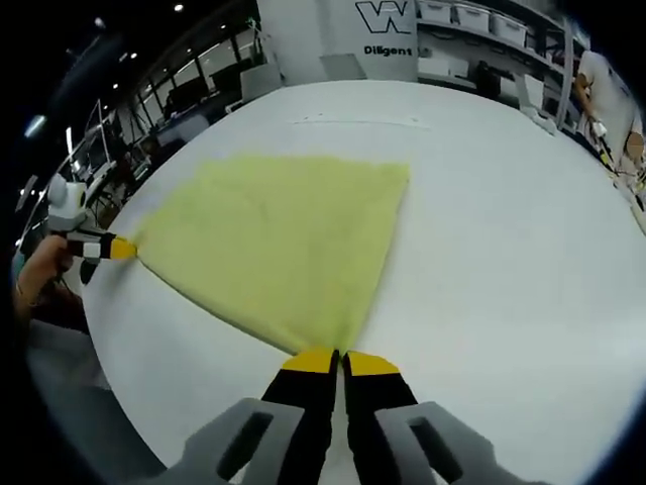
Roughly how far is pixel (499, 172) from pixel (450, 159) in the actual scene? approx 79 mm
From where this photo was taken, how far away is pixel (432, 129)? 308 mm.
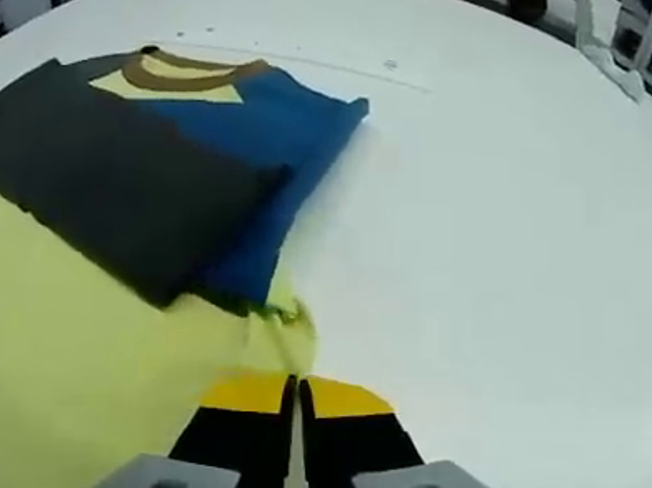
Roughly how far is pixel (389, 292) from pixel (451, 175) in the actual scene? approx 100 mm
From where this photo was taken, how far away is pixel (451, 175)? 213 mm.
